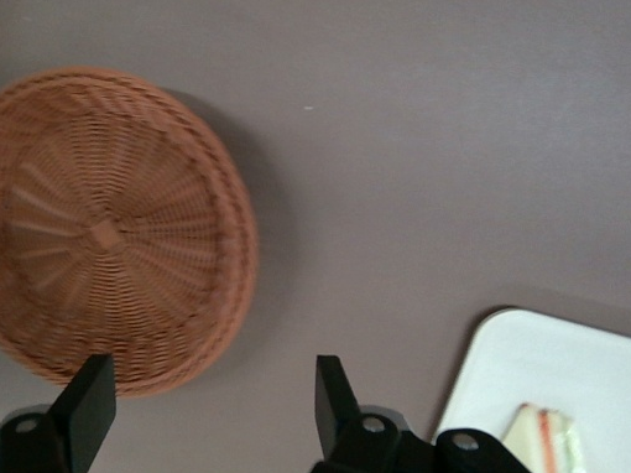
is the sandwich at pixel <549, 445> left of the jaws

no

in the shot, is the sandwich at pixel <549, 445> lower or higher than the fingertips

In the shot, the sandwich at pixel <549, 445> appears lower than the fingertips.

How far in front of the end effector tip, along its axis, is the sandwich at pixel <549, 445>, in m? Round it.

Approx. 0.23m.

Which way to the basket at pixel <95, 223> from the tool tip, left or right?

Confirmed: left.

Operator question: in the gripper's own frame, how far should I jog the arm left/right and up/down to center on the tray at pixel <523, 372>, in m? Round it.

It's 0.25m right and 0.12m down.

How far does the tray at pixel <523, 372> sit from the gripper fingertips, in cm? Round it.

Around 36cm to the tray at pixel <523, 372>.

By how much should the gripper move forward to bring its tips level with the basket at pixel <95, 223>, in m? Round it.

Approx. 0.29m.

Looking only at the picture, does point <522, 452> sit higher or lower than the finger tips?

In the picture, point <522, 452> appears lower than the finger tips.

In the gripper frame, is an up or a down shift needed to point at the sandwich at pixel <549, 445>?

The gripper should go down.

